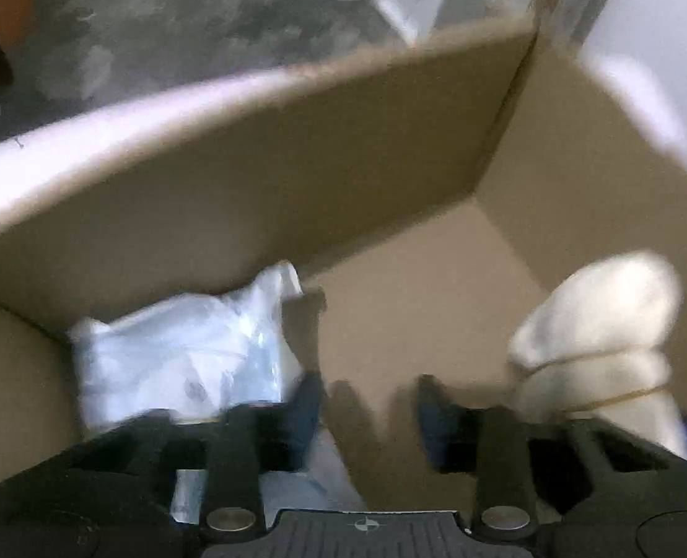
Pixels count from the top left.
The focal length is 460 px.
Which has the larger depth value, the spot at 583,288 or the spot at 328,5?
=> The spot at 328,5, by depth.
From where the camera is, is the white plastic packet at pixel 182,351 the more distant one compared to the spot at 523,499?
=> Yes
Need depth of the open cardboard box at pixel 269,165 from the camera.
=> Close to 0.140 meters.
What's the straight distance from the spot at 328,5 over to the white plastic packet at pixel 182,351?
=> Looks like 1.115 meters.
